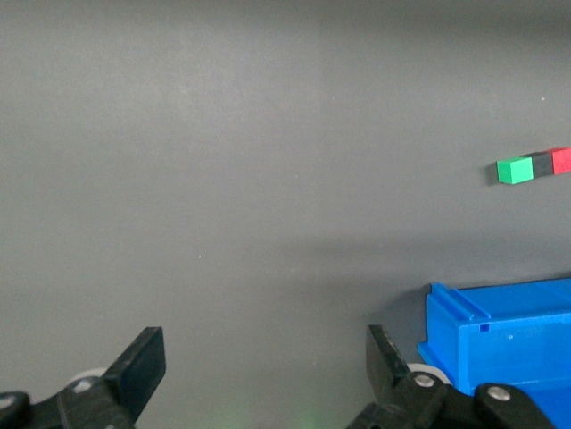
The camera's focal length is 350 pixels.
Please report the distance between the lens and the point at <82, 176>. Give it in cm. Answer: 55.3 centimetres.
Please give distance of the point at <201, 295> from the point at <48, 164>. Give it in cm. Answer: 32.3 centimetres.
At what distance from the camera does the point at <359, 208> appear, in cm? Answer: 58.0 centimetres.
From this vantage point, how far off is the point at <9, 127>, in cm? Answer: 53.4 centimetres.
